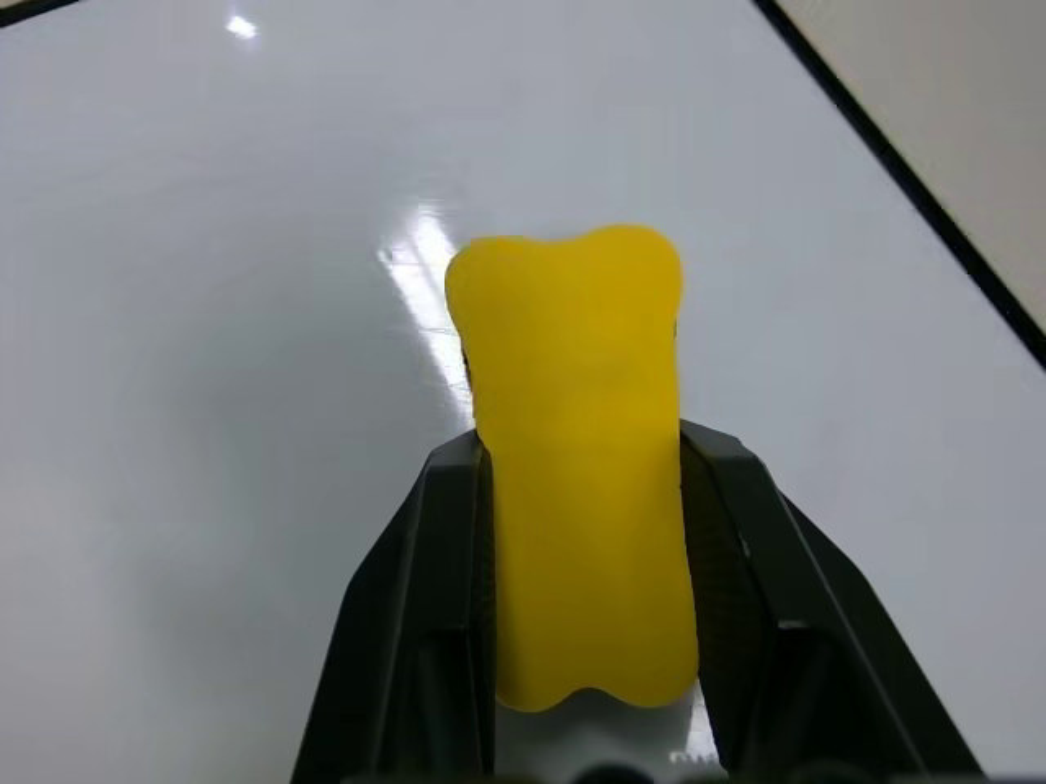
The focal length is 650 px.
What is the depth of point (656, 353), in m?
0.092
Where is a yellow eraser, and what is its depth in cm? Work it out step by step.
Location: (564, 322)
Edges: (562, 243), (581, 688)
Size in pixels = √((581 - 562)² + (688 - 243)²) = 445 px
True size ≈ 6.2 cm
Depth = focal length · true size / size in pixels = 650 · 6.2 / 445 = 9.1 cm
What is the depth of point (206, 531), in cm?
10.3
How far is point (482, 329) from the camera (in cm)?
9.4
